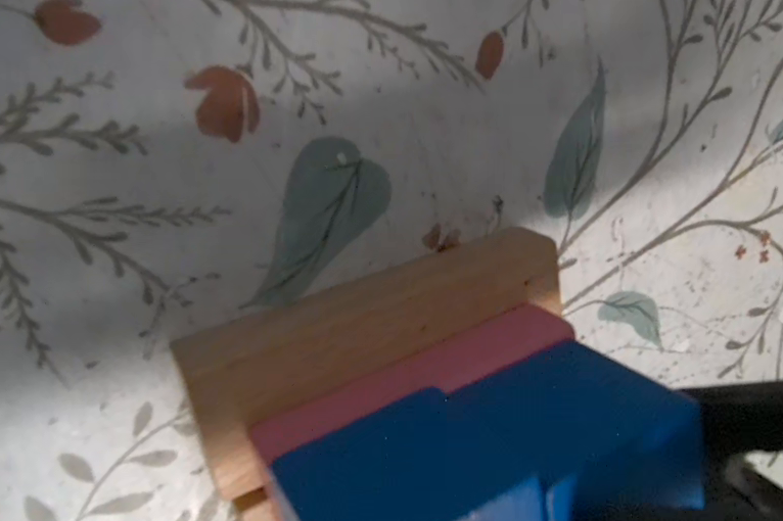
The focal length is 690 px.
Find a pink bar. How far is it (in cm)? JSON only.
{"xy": [518, 333], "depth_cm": 13.0}
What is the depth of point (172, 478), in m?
0.129
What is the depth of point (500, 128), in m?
0.143
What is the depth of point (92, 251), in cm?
11.2
